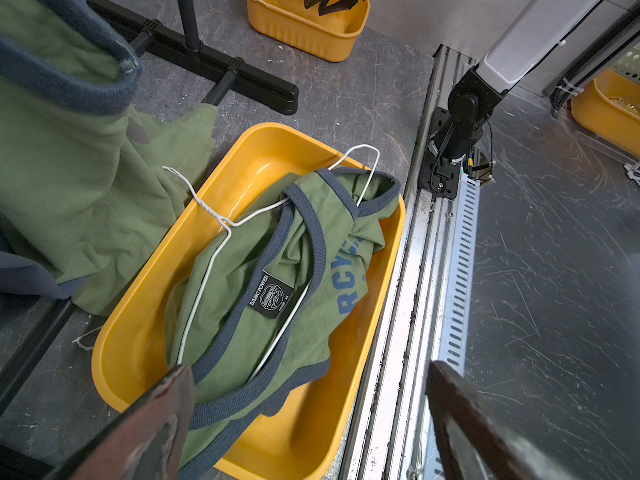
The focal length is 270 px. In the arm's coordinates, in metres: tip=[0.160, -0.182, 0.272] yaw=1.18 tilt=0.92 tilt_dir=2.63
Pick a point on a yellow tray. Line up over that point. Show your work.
Yellow tray: at (287, 445)
Going straight down, the gripper lands at: (280, 370)
Error right in the picture: about 0.015 m
Error up in the picture: about -0.070 m
Picture right, in the arm's axes = (cos(yaw), sin(yaw)) = (cos(1.18), sin(1.18)) = (0.381, 0.925)
Picture up, in the arm's axes = (-sin(yaw), cos(yaw)) = (-0.925, 0.381)
Move = error right * picture right + error up * picture up = 0.015 * (0.381, 0.925) + (-0.070) * (-0.925, 0.381) = (0.070, -0.013) m
Goal = tip + move = (0.160, -0.182) + (0.070, -0.013) = (0.230, -0.195) m
Length of the move = sqrt(0.070^2 + (-0.013)^2) = 0.071 m
Lined up already (within 0.02 m)? 0.071 >= 0.02, so no
